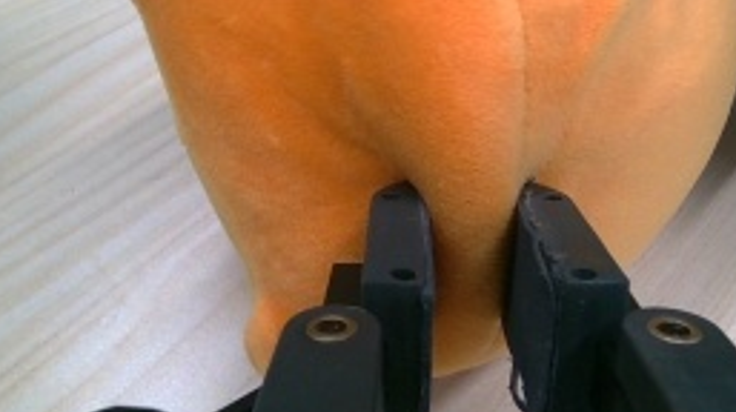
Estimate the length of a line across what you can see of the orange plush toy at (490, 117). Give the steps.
Actual span ≈ 10.4 cm
Endpoints: (178, 117), (725, 117)
Apparent span = 725 - 178 = 547 px
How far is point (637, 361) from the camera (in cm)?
6.5
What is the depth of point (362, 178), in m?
0.101
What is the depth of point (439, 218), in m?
0.096
